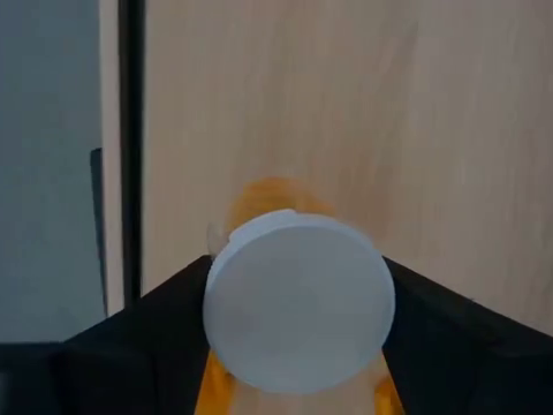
I want the one farther from the camera, the white-capped bottle at (298, 302) or point (392, 111).
[a] the white-capped bottle at (298, 302) [b] point (392, 111)

b

Depth to point (498, 155), please.
[a] 0.278 metres [b] 0.169 metres

b

Measure how far point (169, 266) and the white-capped bottle at (298, 302) are from each other.
[a] 0.129 metres [b] 0.453 metres [c] 0.068 metres [d] 0.241 metres

a

Estimate the camera's range to point (169, 266).
[a] 0.327 metres [b] 0.115 metres [c] 0.069 metres [d] 0.194 metres

d

Work out how far point (492, 112) is from the camera's viewpoint.
[a] 0.166 metres [b] 0.091 metres

a

In this picture, how far from the camera is point (522, 72)?
[a] 0.100 metres [b] 0.161 metres

b

how far away is point (245, 21) from point (522, 72)
[a] 0.121 metres [b] 0.056 metres [c] 0.012 metres [d] 0.026 metres

a

Please tell me the depth of point (240, 166) as seen from the camera.
[a] 0.097 metres [b] 0.181 metres

b

